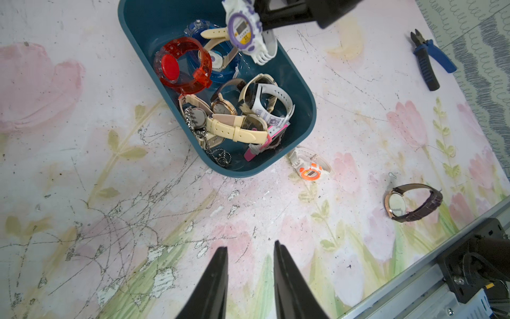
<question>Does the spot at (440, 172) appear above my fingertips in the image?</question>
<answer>Yes.</answer>
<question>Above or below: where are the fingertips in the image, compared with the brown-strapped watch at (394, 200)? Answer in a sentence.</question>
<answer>In the image, the fingertips are below the brown-strapped watch at (394, 200).</answer>
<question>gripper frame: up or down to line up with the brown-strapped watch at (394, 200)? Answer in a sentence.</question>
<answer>For pointing at the brown-strapped watch at (394, 200), the required vertical shift in the gripper's own frame is down.</answer>
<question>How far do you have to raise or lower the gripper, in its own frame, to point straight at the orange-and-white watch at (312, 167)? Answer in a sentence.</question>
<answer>The up/down offset of the orange-and-white watch at (312, 167) from the tool axis, in the gripper frame, is 3.9 cm down.</answer>
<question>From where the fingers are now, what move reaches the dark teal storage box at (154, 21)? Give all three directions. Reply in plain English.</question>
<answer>Looks like 13.0 cm to the left, 13.0 cm up and 22.9 cm forward.</answer>
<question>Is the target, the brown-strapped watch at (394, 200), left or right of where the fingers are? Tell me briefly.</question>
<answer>Right, judging by the image.</answer>
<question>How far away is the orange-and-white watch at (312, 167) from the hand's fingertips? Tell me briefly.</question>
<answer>18.0 cm in a straight line.</answer>
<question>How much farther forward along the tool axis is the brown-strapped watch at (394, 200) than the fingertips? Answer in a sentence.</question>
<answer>It's 18.5 cm.</answer>
